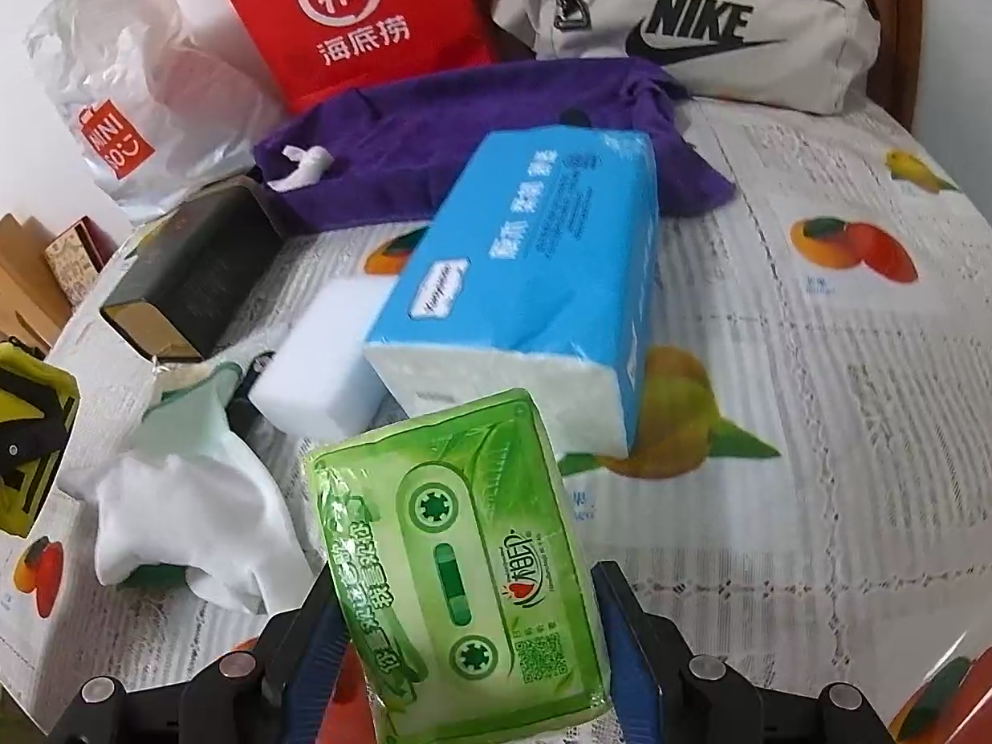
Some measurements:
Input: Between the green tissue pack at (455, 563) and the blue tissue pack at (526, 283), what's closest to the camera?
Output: The green tissue pack
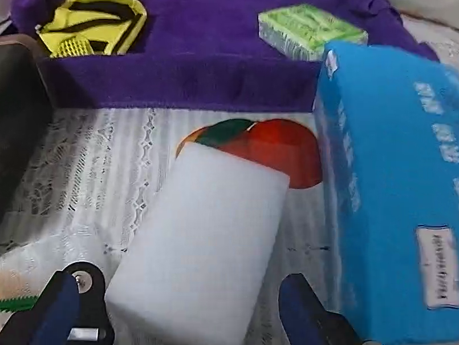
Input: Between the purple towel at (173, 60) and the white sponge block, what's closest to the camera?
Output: The white sponge block
